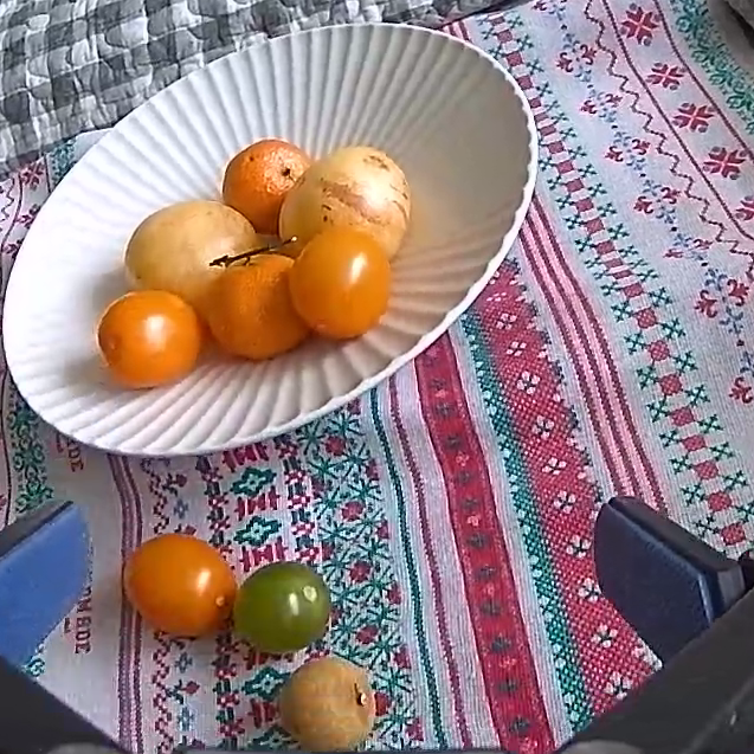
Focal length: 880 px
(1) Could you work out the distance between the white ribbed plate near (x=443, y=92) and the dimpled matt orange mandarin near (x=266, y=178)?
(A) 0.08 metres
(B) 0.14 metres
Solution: A
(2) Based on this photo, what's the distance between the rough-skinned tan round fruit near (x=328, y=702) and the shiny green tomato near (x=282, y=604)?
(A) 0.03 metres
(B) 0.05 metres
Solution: A
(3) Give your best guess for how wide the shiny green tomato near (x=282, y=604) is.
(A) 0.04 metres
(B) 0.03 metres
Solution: B
